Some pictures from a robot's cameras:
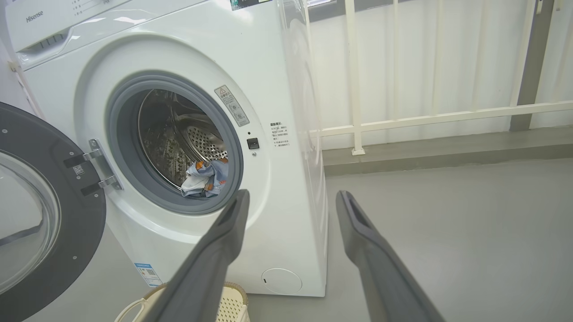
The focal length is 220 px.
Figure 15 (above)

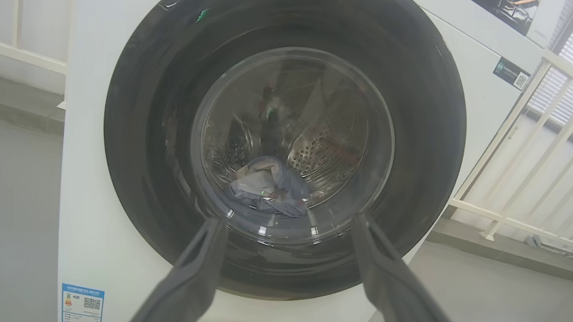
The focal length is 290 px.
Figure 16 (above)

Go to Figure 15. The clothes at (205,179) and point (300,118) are 29.9 centimeters apart.
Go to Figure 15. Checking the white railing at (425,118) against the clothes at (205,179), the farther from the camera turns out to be the white railing.
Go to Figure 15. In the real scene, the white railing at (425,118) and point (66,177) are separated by 128.0 centimeters, point to point.
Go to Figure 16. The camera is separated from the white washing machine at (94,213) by 39.9 centimeters.
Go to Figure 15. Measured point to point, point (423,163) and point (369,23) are 67.2 centimeters apart.
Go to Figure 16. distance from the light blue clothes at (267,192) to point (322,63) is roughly 23.7 centimeters
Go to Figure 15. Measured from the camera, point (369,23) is 93.9 centimeters away.
